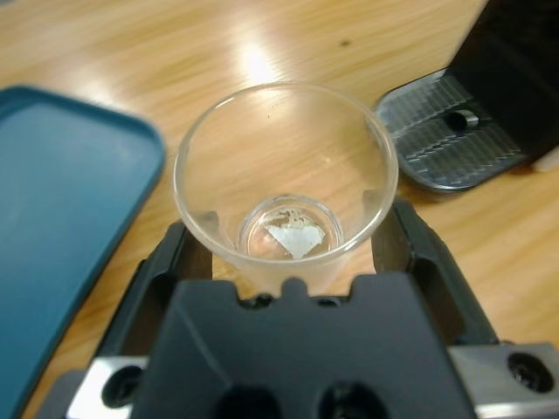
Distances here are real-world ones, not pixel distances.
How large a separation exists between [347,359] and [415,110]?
0.177m

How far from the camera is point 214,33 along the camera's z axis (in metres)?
0.233

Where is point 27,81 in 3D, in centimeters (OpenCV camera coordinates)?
(-22.2, -12.5, 21.3)

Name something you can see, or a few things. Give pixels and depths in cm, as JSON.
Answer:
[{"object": "teal rectangular plastic tray", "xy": [61, 219], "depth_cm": 16.7}]

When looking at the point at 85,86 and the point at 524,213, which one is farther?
the point at 85,86

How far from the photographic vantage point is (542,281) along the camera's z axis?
6.11 inches

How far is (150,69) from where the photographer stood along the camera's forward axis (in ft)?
0.713

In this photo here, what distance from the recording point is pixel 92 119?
195 millimetres

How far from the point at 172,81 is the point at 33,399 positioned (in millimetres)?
230

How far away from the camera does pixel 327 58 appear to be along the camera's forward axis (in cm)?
22.2

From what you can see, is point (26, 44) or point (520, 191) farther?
point (26, 44)

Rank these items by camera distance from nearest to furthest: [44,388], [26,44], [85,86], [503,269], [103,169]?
[44,388] < [503,269] < [103,169] < [85,86] < [26,44]

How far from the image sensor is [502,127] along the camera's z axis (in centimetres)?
16.2

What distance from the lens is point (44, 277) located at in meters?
0.154

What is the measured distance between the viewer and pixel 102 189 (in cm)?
17.5

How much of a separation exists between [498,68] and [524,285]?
131 millimetres

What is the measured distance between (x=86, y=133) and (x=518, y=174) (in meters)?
0.316

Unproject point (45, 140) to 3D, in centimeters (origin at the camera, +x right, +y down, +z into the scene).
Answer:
(-17.8, -6.3, 18.9)
